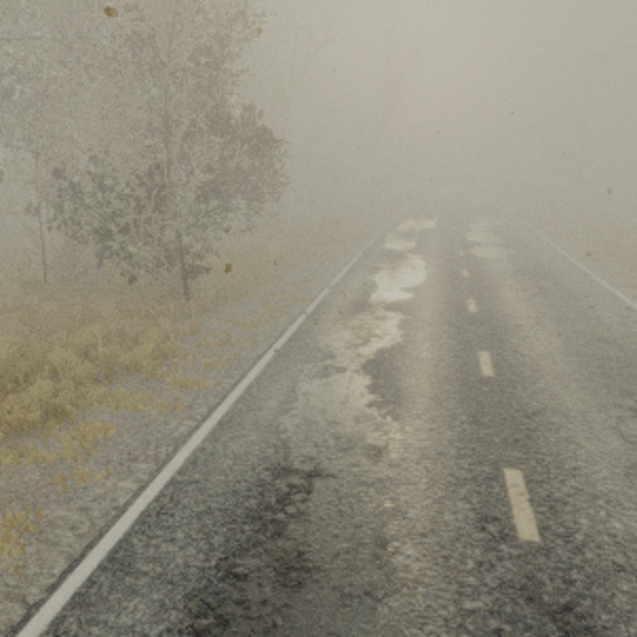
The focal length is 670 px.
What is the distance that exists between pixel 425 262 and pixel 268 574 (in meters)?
19.1

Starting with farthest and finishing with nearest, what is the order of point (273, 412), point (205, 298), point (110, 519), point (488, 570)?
point (205, 298) → point (273, 412) → point (110, 519) → point (488, 570)

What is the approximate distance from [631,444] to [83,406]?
7223 mm

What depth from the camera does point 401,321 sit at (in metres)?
15.0

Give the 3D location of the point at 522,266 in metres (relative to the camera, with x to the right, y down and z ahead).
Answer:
(6.24, -1.68, 23.38)

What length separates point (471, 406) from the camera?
9.93 metres

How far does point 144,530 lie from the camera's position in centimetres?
630

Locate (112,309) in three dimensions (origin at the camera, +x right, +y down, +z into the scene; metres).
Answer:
(-5.09, -0.22, 16.00)

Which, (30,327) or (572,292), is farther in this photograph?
(572,292)

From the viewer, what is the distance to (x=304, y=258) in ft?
86.2

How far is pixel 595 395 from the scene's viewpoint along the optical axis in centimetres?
1070

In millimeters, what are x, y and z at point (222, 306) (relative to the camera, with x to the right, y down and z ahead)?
(-2553, -298, 17396)

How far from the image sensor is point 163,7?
1398cm

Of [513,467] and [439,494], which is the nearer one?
[439,494]

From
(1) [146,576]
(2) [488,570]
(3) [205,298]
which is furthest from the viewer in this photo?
(3) [205,298]

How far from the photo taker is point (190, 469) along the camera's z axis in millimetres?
7654

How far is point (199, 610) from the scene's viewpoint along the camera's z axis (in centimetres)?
517

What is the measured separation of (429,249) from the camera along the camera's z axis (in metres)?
27.4

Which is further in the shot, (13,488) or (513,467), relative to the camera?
(513,467)

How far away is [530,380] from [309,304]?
7133mm

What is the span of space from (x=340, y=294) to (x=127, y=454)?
10803 millimetres
